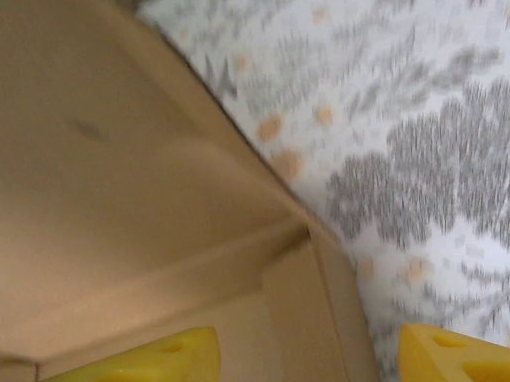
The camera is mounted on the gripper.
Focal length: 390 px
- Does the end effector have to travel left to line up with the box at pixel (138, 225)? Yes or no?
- yes
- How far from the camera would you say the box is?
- About 7.2 inches from the camera.
